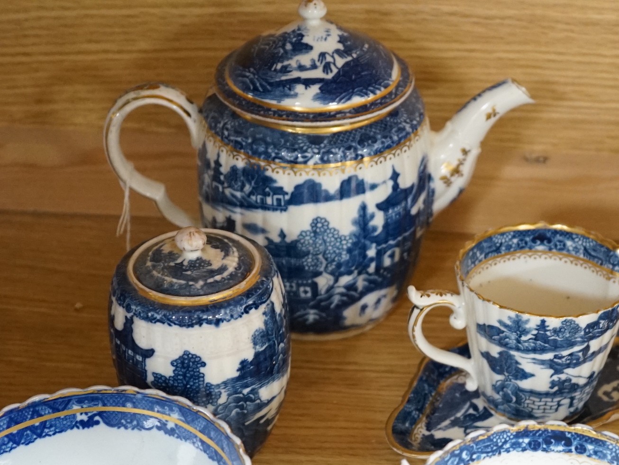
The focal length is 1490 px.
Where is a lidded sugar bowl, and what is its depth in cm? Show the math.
Location: (204, 325)
Opposite edges: (145, 242), (273, 425)
Span in the image = √((273 - 145)² + (425 - 242)²) = 223 px
True span ≈ 9.8 cm
Distance from the camera = focal length · true span / span in the image = 1490 · 9.8 / 223 = 65.5 cm
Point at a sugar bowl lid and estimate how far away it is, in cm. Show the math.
Location: (194, 266)
Opposite edges: (127, 271), (260, 262)
Span in the image = √((260 - 127)² + (271 - 262)²) = 133 px
True span ≈ 5.8 cm
Distance from the camera = focal length · true span / span in the image = 1490 · 5.8 / 133 = 65.0 cm
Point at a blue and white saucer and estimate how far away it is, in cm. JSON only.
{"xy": [469, 412], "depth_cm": 72.5}
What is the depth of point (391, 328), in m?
0.790
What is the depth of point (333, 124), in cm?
68.1
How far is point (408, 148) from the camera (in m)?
0.704
